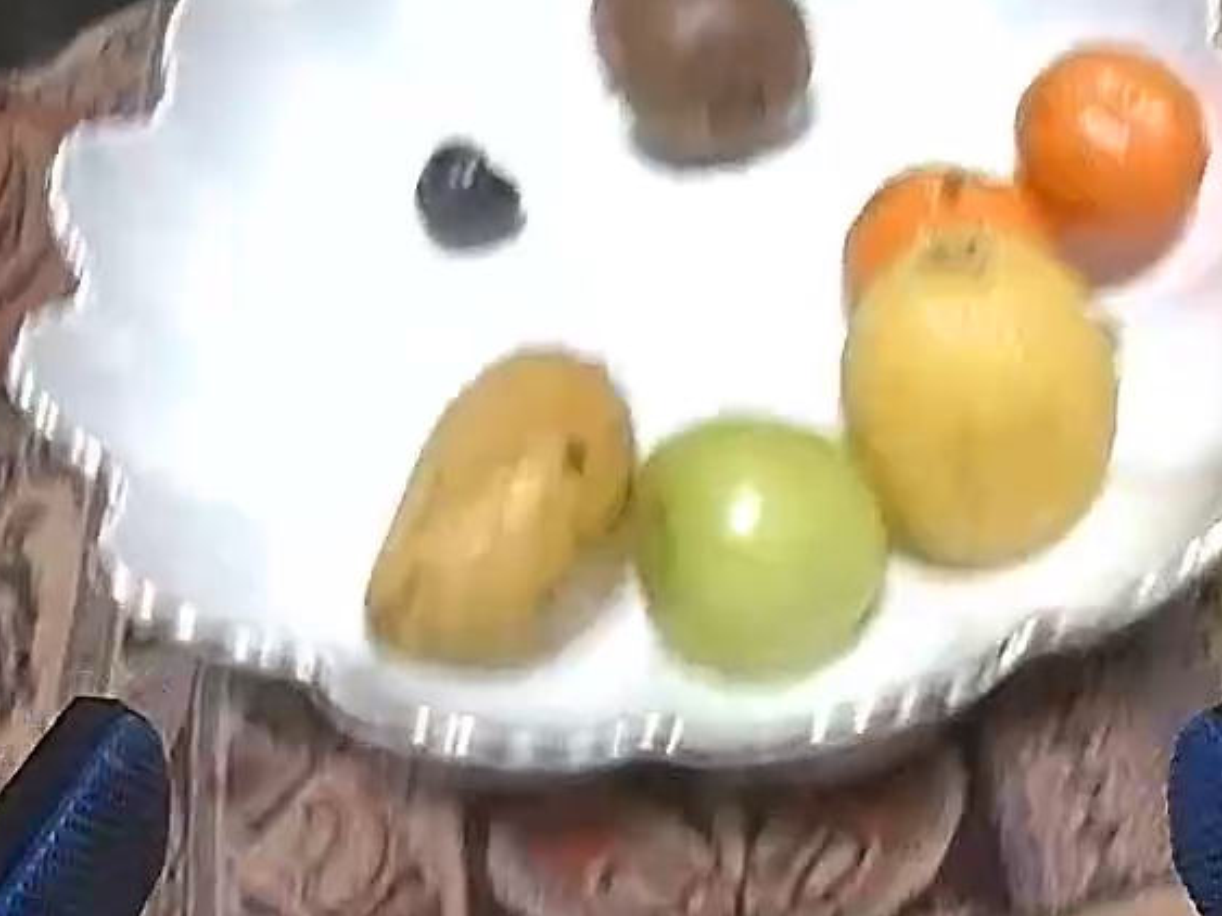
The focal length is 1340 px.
Tell me whether the scalloped white bowl located at (268, 333) is left or right of the green apple located at (762, 539) in the image.

left

For the green apple located at (762, 539) to end up at the small dark fruit located at (472, 207), does it shift right or left?

left

I'm curious, is the yellow fruit located at (979, 363) narrower than 10 cm? Answer yes or no.

yes

With the gripper fingers opening to 8.6 cm, is the green apple located at (762, 539) too wide to fit between them? Answer yes or no.

no

Say whether the yellow fruit located at (979, 363) appears up or down from the green apple located at (762, 539) in the image.

up

To reach the scalloped white bowl located at (268, 333), which way would the yellow fruit located at (979, 363) need to slide across the image, right or left?

left

